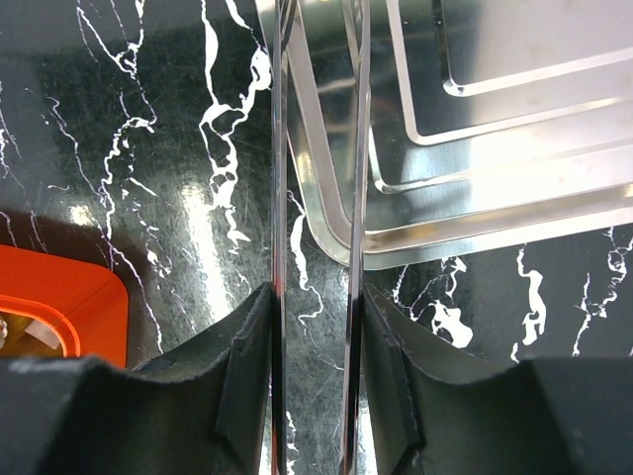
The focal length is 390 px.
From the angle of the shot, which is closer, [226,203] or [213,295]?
[226,203]

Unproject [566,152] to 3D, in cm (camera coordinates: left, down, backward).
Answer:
(-13.4, -4.8, -20.9)

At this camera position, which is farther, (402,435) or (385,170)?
(385,170)

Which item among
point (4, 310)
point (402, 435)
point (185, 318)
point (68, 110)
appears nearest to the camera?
point (402, 435)

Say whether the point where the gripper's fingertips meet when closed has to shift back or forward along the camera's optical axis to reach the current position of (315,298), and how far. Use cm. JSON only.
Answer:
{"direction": "forward", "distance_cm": 9.7}

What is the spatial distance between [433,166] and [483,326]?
11.0cm

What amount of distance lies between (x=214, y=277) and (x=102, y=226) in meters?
0.075

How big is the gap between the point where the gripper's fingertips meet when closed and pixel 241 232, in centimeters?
9.9

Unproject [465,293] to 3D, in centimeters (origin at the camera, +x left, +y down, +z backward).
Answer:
(-9.0, 3.2, -24.1)

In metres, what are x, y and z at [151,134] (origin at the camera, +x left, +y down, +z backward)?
(0.095, -0.061, -0.217)

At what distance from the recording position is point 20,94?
0.699 feet

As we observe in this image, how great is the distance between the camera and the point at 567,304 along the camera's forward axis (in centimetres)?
24.0

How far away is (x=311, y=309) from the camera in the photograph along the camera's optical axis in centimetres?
24.9

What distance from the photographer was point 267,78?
0.205 meters

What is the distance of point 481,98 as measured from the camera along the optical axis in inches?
7.95

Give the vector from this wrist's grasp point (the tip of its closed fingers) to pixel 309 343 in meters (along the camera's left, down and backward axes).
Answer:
(0.006, 0.049, -0.109)

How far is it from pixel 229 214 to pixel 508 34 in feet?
0.578

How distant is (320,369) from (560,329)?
15.8cm

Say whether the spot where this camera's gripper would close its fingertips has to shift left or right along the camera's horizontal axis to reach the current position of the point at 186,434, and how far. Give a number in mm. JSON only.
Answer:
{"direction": "left", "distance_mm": 18}

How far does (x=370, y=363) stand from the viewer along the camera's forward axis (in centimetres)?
11.3

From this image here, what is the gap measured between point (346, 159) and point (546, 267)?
13.8 cm

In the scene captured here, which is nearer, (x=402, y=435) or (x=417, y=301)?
(x=402, y=435)

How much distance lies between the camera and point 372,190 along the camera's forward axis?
8.65 inches

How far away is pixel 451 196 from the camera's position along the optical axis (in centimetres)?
21.9

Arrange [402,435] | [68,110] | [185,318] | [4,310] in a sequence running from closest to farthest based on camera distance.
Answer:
[402,435] < [4,310] < [68,110] < [185,318]

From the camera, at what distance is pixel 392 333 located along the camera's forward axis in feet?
0.308

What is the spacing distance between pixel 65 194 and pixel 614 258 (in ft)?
1.088
